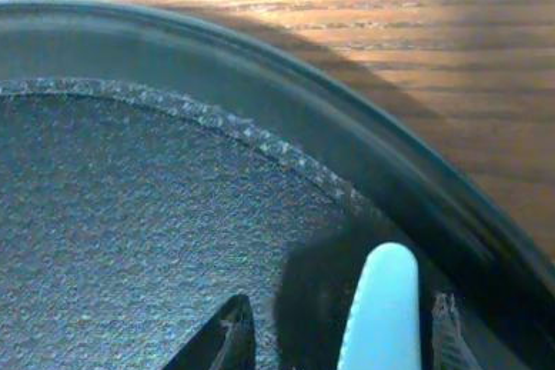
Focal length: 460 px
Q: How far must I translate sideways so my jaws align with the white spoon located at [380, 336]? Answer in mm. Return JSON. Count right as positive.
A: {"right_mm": 7}
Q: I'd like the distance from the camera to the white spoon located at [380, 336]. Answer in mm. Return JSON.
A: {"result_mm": 88}
